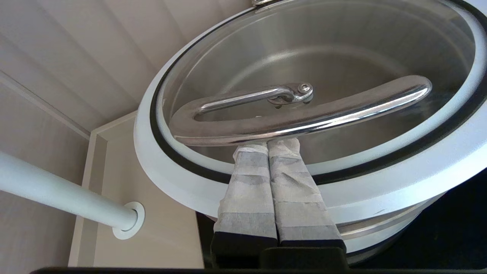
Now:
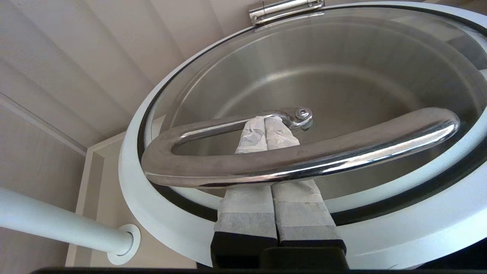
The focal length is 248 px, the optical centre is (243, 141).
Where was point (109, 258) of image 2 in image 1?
[114, 233]
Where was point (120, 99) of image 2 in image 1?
[123, 82]
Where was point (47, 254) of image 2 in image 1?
[54, 231]
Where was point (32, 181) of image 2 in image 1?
[38, 161]
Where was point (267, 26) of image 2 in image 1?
[267, 7]
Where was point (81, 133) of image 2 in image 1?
[85, 116]
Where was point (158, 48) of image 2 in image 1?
[160, 31]
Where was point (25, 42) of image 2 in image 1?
[30, 22]
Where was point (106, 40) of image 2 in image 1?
[110, 23]
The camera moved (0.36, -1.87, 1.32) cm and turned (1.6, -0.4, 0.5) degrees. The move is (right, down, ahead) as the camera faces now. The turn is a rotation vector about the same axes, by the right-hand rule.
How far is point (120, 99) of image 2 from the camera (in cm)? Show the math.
Same point in image 1: (123, 82)
Lens distortion: small
Without the rotation = (123, 82) rotated by (-1.6, 0.4, -0.5) degrees = (125, 90)
Parallax in y = 90 - 99 = -9 px, too small to triangulate
Depth: about 46.8 cm
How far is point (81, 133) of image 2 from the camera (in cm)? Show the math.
Same point in image 1: (85, 116)
Lens distortion: small
Without the rotation = (85, 116) rotated by (-1.6, 0.4, -0.5) degrees = (88, 124)
Parallax in y = 124 - 133 = -9 px, too small to triangulate
Depth: about 50.1 cm
